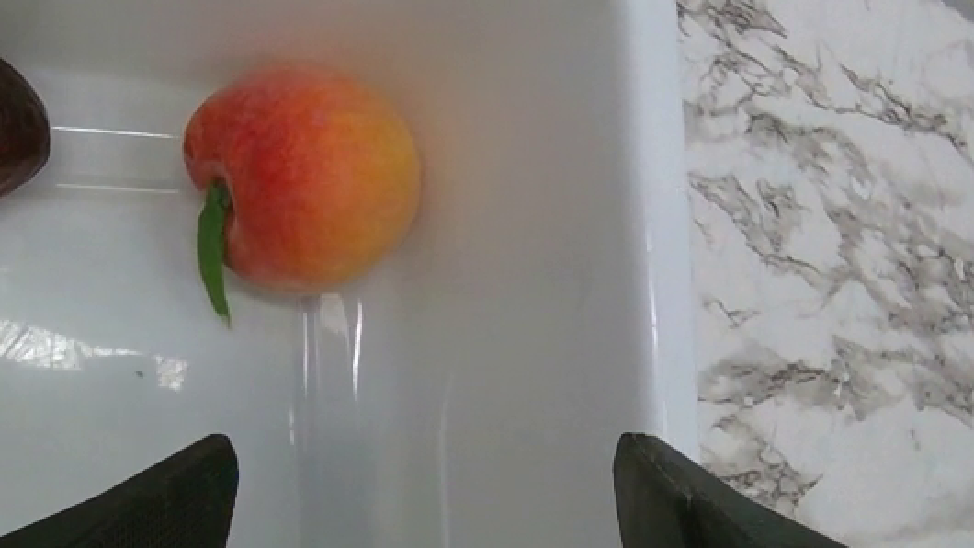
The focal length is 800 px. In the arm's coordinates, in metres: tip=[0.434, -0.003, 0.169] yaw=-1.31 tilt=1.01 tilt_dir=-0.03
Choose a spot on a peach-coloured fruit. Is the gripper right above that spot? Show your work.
Peach-coloured fruit: pixel (302, 153)
Going straight down, the gripper lands at: (265, 430)
Error right in the image ≈ -0.004 m
Error up in the image ≈ 0.082 m
Image right, in the arm's axes = (cos(yaw), sin(yaw)) = (cos(-1.31), sin(-1.31)) = (0.258, -0.966)
Image up, in the arm's axes = (-sin(yaw), cos(yaw)) = (0.966, 0.258)
Move = error right × image right + error up × image up = -0.004 × (0.258, -0.966) + 0.082 × (0.966, 0.258) = (0.078, 0.025) m
Goal = tip + move = (0.434, -0.003) + (0.078, 0.025) = (0.512, 0.022) m
Length of the move = √(0.078² + 0.025²) = 0.082 m
Lined up (within 0.02 m)? 0.082 ≥ 0.02, so no
